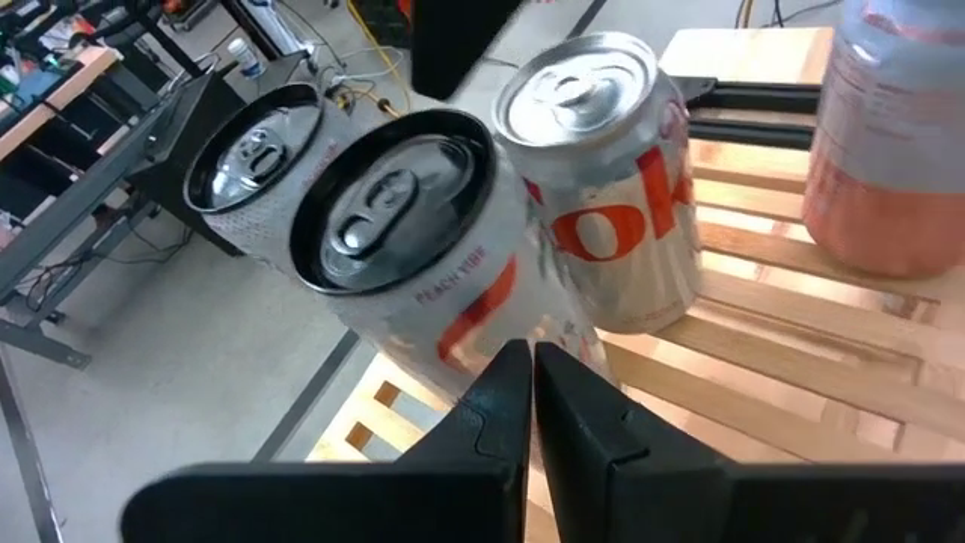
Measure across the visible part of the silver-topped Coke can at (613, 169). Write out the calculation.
Physical size ≈ 11.9 cm
Edge pixels: (557, 46), (681, 316)
Apparent size = √((681 − 557)² + (316 − 46)²) = 297 px
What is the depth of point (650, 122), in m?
0.143
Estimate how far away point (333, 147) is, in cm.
14.7
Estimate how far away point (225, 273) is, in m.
2.242
